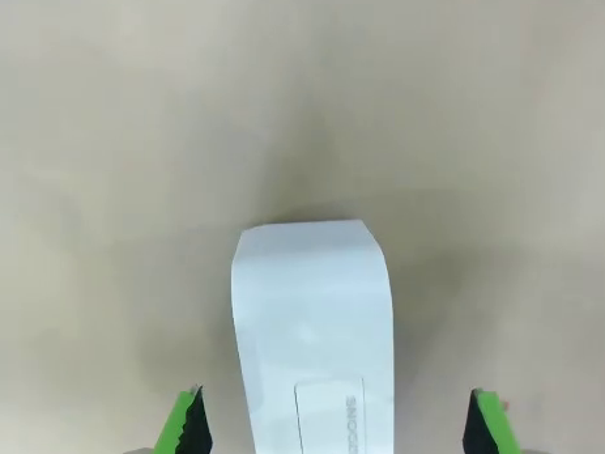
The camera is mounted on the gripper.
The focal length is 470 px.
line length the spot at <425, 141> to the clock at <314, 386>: 4.3in
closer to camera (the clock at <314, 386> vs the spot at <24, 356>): the clock at <314, 386>
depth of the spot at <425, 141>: 7.5in
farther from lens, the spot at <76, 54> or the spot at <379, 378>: the spot at <76, 54>
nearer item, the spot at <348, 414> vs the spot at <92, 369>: the spot at <348, 414>
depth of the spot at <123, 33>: 7.0in
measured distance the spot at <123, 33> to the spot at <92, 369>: 6.3in
